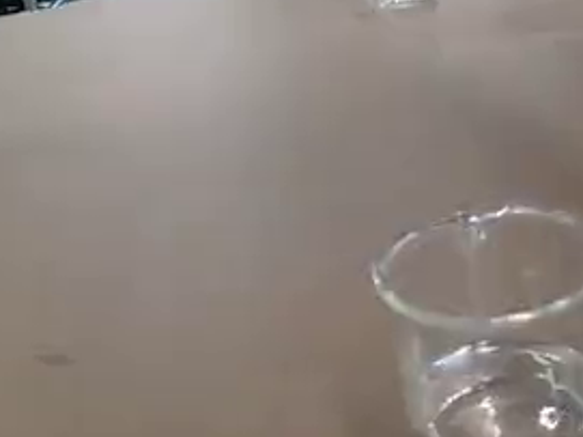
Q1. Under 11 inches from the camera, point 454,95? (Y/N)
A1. N

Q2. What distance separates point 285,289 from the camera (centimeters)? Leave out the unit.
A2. 35.4

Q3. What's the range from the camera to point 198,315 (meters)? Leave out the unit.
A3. 0.349

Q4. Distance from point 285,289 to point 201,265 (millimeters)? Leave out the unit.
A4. 53

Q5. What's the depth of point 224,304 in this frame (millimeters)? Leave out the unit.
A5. 354

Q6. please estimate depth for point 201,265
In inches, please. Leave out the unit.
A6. 15.3

